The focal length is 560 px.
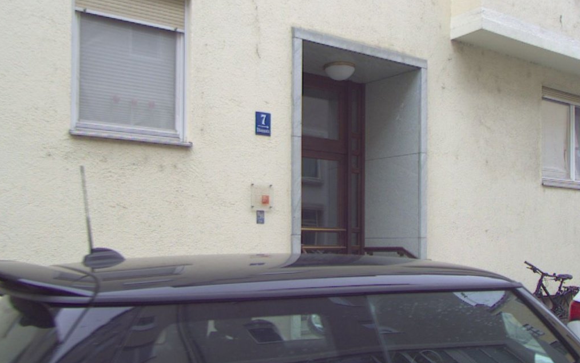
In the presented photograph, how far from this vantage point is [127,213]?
214 inches

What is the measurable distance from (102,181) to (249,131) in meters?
1.72

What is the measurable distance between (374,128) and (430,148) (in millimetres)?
818

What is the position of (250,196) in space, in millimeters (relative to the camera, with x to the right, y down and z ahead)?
(-441, 161, 6199)

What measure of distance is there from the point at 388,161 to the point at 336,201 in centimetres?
89

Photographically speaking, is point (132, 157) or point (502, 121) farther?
point (502, 121)

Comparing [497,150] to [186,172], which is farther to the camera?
[497,150]

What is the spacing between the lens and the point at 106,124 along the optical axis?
5434 millimetres

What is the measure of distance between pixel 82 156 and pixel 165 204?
0.92m

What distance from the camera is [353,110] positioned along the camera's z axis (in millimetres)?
8530

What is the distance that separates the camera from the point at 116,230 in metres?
5.36

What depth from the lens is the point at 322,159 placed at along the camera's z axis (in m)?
9.28

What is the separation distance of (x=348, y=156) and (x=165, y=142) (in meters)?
3.61

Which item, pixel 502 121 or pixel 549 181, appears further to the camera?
pixel 549 181

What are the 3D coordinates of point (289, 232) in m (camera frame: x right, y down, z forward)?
(-0.01, 0.55, 6.41)

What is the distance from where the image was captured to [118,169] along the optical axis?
5.45m

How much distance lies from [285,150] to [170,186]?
1.44 metres

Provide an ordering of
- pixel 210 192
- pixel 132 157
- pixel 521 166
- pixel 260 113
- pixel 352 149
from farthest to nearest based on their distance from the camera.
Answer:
pixel 521 166, pixel 352 149, pixel 260 113, pixel 210 192, pixel 132 157

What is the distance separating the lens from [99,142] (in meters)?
5.32

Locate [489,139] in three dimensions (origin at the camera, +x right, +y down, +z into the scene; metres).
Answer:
(2.93, -0.57, 8.56)

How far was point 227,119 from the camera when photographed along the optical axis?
20.0 ft

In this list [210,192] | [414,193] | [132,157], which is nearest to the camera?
[132,157]

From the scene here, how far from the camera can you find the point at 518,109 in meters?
9.03
